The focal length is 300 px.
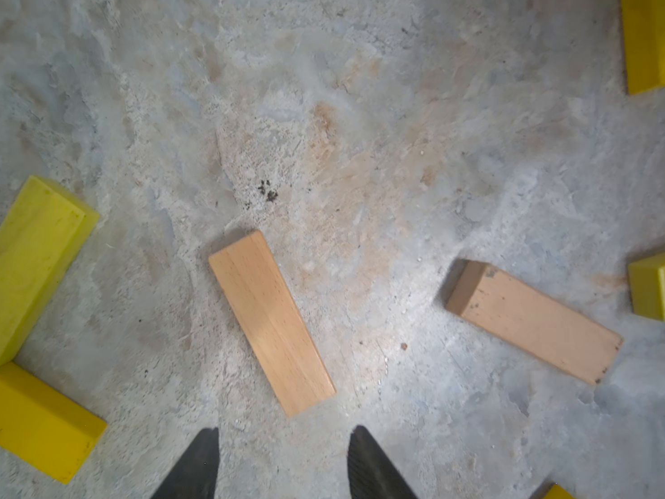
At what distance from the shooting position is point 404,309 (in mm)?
169

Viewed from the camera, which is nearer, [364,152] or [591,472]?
[364,152]

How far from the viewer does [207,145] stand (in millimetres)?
139

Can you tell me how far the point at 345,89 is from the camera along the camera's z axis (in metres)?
0.152

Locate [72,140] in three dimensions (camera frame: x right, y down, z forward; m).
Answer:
(-0.121, -0.048, 0.125)

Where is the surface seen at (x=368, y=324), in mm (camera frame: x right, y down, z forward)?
(17, 38, 165)

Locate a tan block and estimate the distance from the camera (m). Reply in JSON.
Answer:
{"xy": [271, 324], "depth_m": 0.140}

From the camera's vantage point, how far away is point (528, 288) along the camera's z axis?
0.557ft

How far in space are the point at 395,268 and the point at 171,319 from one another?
119 millimetres

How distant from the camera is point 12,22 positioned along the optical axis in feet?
0.378

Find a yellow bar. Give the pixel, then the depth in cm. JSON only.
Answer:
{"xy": [14, 271], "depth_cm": 11.4}

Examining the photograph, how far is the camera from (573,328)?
0.179 m

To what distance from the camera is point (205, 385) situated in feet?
0.483

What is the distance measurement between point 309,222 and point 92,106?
11.3 centimetres

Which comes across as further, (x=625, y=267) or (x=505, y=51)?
(x=625, y=267)

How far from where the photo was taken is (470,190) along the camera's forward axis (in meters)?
0.172

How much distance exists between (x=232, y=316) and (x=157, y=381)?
2.00 inches

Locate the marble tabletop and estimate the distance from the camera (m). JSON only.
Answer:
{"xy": [332, 99], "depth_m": 0.151}

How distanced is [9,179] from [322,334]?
167mm

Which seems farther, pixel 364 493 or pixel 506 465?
pixel 506 465
